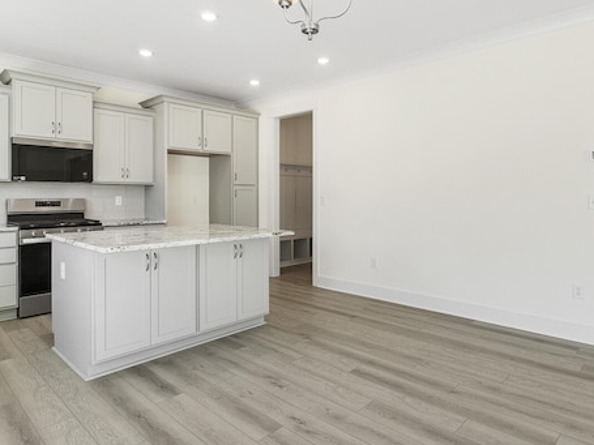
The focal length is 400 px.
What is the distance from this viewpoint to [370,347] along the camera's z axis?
3283 millimetres

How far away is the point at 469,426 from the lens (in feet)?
7.13

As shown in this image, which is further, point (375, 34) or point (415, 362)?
point (375, 34)

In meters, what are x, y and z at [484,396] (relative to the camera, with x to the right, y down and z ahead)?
(1.16, 1.06, 2.48)

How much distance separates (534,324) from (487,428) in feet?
5.83

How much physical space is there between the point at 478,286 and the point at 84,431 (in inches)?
132

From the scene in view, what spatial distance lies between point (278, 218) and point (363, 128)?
1.99 metres

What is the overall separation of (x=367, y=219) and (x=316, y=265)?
104 cm

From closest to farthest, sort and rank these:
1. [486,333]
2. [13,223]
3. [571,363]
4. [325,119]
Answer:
1. [571,363]
2. [486,333]
3. [13,223]
4. [325,119]

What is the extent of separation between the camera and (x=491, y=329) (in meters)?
3.64

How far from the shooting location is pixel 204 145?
549 cm

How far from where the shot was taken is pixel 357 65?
4.56m

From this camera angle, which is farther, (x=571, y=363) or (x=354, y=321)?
(x=354, y=321)

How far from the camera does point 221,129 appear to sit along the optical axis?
5.65 meters

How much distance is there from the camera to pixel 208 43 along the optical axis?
3.97 m

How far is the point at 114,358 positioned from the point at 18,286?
204cm

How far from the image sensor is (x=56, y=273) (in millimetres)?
3241

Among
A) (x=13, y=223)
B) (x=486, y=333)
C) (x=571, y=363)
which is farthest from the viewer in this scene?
(x=13, y=223)

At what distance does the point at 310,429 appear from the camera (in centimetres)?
218

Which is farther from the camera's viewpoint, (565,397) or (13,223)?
(13,223)

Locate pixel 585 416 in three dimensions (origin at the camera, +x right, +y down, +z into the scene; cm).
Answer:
(161, 108, 223)

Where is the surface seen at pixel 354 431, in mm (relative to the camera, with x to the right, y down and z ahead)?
(306, 1090, 2158)

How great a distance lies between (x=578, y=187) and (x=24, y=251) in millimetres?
5199
